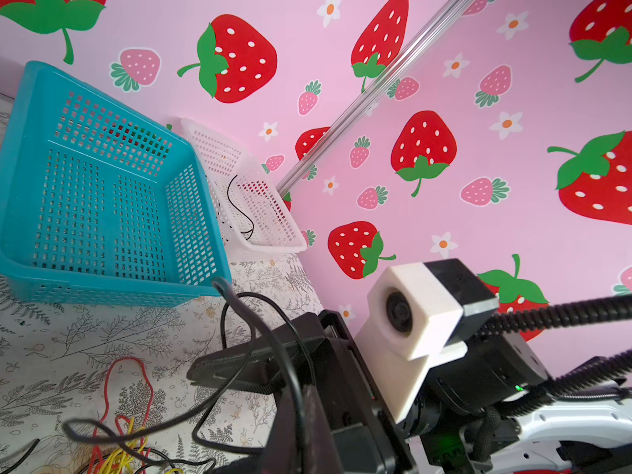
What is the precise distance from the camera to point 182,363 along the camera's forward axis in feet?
1.246

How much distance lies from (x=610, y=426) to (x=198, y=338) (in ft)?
1.693

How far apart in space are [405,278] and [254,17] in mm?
633

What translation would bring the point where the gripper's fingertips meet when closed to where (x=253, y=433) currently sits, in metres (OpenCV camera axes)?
(-0.093, 0.237, 0.310)

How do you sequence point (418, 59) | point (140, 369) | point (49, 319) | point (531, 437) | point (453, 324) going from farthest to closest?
point (418, 59), point (140, 369), point (49, 319), point (531, 437), point (453, 324)

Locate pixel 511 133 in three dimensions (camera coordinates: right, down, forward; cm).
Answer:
(46.1, -22.7, 67.0)

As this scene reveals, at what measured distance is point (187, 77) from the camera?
56.5cm

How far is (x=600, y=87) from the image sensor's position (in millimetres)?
601

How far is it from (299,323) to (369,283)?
667 millimetres

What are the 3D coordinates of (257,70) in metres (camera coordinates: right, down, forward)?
(-0.141, -0.366, 0.638)

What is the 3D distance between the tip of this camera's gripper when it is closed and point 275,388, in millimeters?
105

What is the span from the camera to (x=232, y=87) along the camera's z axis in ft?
2.088

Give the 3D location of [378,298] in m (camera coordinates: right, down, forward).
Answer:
(0.032, 0.031, 0.141)

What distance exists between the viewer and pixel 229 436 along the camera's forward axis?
0.372 metres

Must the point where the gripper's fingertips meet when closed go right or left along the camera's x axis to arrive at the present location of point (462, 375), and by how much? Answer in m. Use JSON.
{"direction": "right", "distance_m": 0.106}

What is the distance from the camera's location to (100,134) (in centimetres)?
45.5

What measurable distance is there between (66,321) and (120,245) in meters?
0.136

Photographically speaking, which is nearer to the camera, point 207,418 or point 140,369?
point 140,369

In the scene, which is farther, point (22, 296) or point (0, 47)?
point (0, 47)

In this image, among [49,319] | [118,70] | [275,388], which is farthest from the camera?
[118,70]

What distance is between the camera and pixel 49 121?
1.320ft

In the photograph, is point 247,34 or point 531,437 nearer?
point 531,437

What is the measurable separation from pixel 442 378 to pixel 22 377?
1.301 feet

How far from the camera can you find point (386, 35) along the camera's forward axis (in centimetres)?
74.4

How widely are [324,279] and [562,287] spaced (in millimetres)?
581

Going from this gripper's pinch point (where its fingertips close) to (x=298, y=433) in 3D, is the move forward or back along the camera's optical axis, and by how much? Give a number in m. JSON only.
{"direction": "back", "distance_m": 0.025}

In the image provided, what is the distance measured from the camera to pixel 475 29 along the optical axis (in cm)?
73.8
